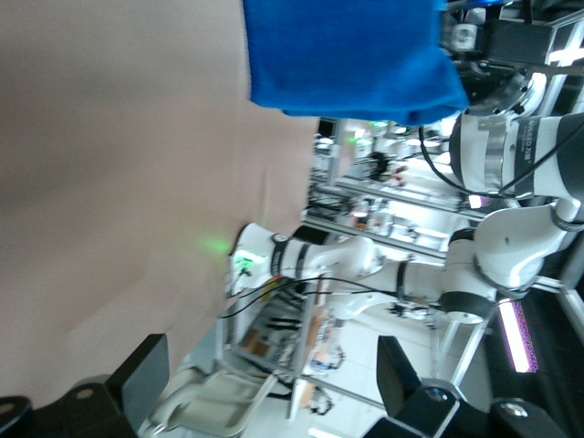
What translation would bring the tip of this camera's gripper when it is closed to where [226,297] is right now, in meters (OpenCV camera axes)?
(-0.195, 0.161, 0.900)

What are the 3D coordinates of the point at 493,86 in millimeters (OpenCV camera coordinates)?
(202, -139, 357)

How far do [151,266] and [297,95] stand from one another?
532 millimetres

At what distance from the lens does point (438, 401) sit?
10.1cm

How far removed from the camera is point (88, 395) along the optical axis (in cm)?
10.4

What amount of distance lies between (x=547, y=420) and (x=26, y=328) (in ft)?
1.85

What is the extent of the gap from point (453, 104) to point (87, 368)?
0.65 meters

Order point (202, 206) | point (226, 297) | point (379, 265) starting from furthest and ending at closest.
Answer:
1. point (226, 297)
2. point (379, 265)
3. point (202, 206)

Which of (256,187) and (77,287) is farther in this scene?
(256,187)

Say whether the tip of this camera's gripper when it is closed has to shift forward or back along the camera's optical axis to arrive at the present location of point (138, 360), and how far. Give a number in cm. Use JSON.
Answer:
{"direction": "back", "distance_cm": 3.9}

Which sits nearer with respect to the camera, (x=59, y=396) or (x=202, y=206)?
(x=59, y=396)

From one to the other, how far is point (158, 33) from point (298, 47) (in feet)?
1.34

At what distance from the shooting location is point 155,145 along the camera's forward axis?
60.5 centimetres

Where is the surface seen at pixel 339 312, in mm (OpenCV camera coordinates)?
(119, 237, 934)

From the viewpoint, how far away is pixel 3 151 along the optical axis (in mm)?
379

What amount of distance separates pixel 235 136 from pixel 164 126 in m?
0.27

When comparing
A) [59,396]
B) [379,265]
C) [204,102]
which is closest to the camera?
[59,396]

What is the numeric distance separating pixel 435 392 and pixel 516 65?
35.9 centimetres

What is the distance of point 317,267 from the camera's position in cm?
96.6

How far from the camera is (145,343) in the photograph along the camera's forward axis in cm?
13.9

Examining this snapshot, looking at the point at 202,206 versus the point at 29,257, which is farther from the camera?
the point at 202,206

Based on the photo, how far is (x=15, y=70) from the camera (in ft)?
1.22

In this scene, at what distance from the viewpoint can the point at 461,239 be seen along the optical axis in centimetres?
85.3

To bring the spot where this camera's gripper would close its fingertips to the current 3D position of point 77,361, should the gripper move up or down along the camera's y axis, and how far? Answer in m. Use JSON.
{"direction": "down", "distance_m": 0.159}

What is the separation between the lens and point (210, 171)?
79.7 centimetres

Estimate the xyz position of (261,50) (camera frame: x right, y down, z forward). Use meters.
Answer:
(-0.024, -0.122, 0.249)

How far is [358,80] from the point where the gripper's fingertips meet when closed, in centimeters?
19.1
